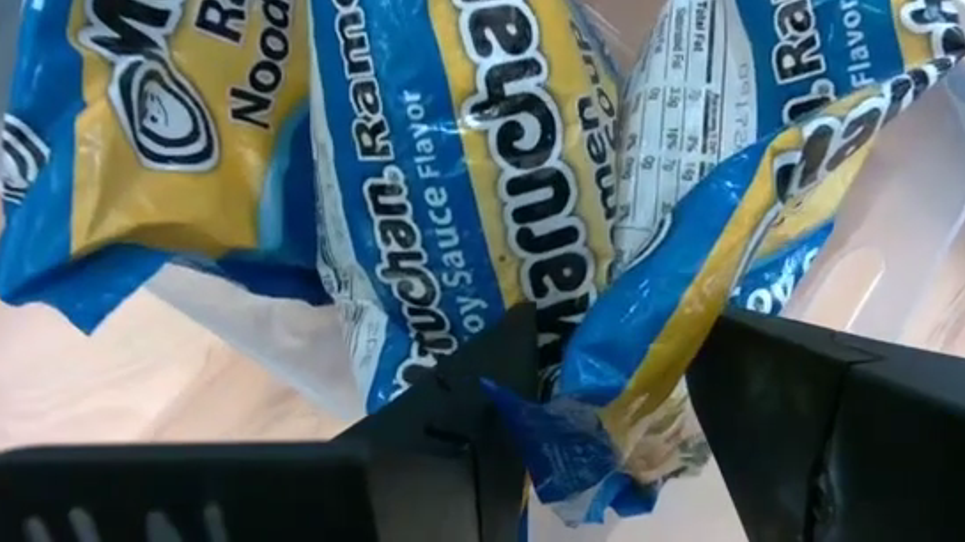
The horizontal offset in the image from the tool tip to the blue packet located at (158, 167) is 7.3 centimetres to the left.
